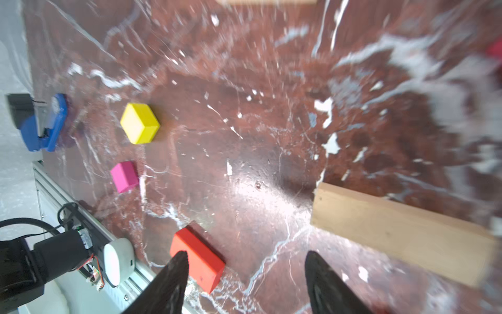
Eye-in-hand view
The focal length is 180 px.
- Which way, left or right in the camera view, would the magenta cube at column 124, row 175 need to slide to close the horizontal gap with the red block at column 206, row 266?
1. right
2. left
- 1
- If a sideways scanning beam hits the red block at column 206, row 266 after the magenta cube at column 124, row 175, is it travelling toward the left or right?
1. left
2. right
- 2
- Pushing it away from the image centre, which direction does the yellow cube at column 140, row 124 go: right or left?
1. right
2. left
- 2
